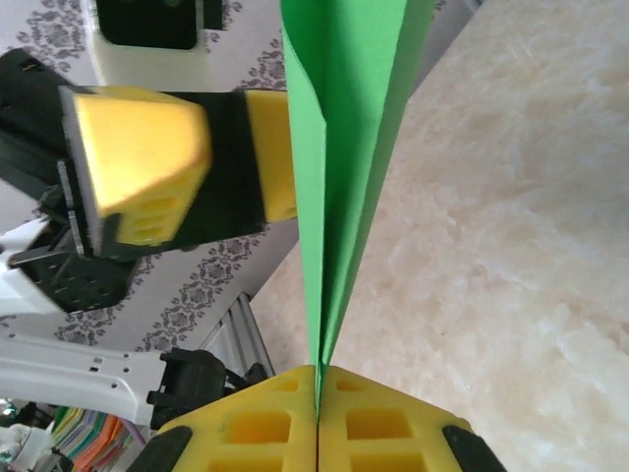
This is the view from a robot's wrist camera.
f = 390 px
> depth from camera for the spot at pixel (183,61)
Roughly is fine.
0.17 meters
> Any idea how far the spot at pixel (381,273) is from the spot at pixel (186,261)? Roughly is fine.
0.39 meters
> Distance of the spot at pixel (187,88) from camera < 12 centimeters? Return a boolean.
false
